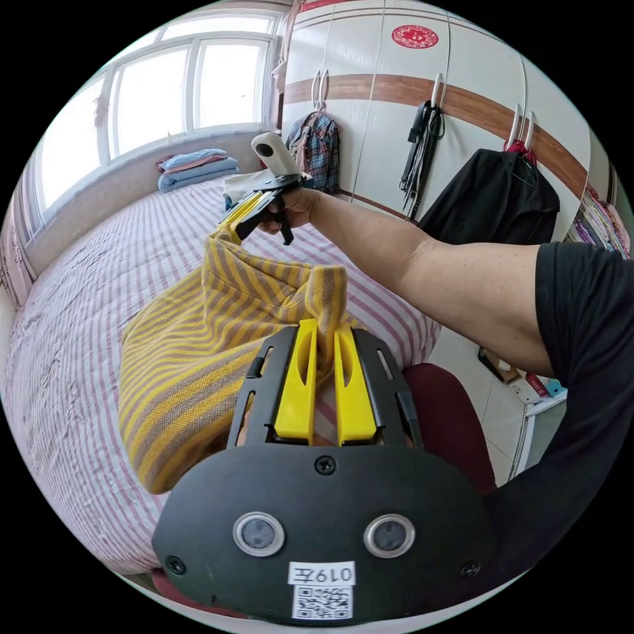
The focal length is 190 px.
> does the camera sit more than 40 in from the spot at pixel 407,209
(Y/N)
Y
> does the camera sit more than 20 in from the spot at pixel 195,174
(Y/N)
Y
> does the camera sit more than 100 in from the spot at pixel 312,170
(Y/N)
N
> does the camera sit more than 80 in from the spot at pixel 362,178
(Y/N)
N
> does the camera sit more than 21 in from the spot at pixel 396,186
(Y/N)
Y
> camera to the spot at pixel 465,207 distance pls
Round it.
33 in.
